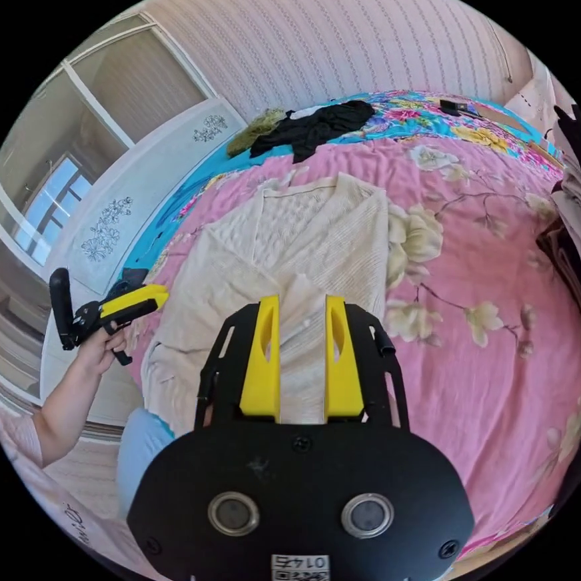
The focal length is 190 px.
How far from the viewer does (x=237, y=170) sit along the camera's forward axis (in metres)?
0.852

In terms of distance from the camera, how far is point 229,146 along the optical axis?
1.120 m

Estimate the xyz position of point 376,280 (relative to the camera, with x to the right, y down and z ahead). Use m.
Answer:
(0.122, -0.015, 0.249)

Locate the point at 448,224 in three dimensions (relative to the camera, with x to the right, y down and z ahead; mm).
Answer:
(292, -126, 259)

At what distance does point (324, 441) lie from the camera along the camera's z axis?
0.140 ft

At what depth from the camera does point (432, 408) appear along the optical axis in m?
0.159

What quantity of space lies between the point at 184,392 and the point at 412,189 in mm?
655

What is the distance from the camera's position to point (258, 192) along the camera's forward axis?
1.876 feet

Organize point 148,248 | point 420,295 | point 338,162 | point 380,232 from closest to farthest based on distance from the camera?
point 420,295 → point 380,232 → point 338,162 → point 148,248

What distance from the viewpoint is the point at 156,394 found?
36.7cm

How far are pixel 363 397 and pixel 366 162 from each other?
1.862ft

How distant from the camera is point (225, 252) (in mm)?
485

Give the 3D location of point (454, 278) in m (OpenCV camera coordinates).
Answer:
(0.249, -0.020, 0.218)

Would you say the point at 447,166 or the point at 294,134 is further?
the point at 294,134

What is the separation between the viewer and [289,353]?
274 millimetres

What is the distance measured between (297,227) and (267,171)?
0.388 metres

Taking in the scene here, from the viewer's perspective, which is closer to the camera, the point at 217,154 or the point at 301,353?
the point at 301,353

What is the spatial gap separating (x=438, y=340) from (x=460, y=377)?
0.058m

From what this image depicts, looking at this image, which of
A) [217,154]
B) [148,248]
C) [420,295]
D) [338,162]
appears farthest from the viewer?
[217,154]

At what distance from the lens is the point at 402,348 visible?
0.215 m

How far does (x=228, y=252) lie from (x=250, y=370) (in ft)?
1.496

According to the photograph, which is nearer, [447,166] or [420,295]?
[420,295]

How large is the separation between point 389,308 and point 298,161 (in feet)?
2.020
